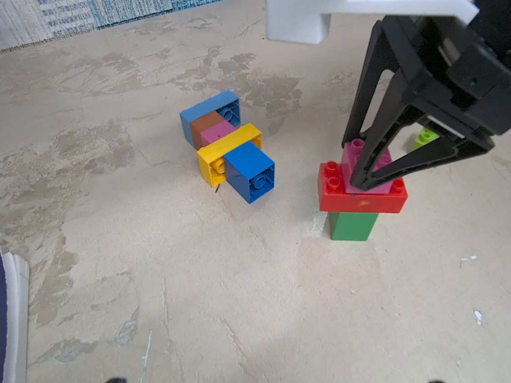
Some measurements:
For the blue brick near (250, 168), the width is 5 cm.
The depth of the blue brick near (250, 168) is 27 cm.
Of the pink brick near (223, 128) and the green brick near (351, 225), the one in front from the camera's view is the green brick.
